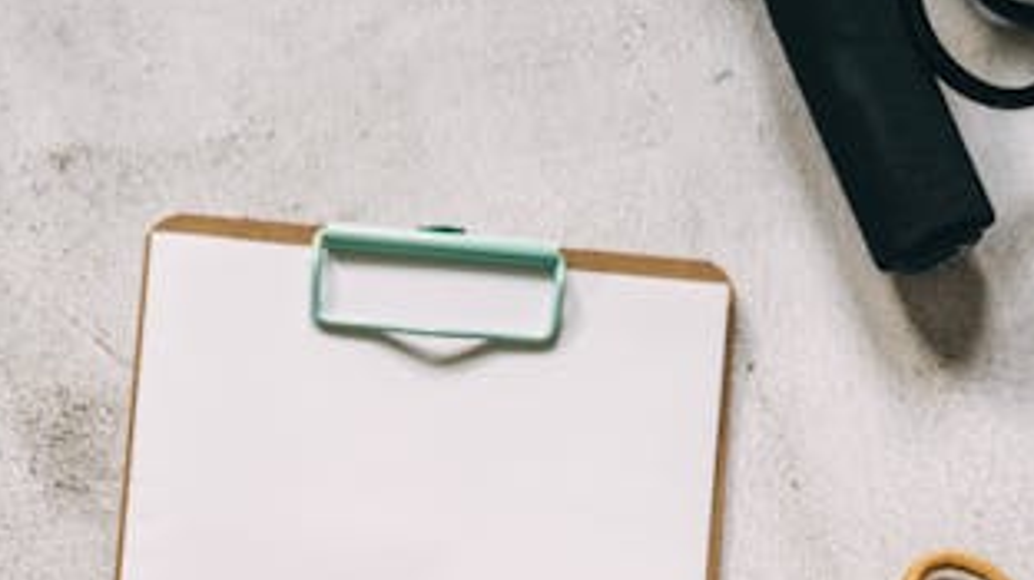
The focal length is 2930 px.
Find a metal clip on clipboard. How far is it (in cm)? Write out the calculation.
Location: (439, 253)
Endpoints: (313, 266), (561, 293)
Apparent span = √((561 - 313)² + (293 - 266)²) = 249 px
Actual span ≈ 6.4 cm
Distance from the camera = focal length × actual span / apparent span = 2930 × 6.4 / 249 = 75.3 cm
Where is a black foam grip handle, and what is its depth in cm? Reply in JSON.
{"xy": [869, 87], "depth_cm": 72.9}
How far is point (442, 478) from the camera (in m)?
0.75
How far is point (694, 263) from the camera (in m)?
0.76
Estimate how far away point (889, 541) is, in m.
0.76
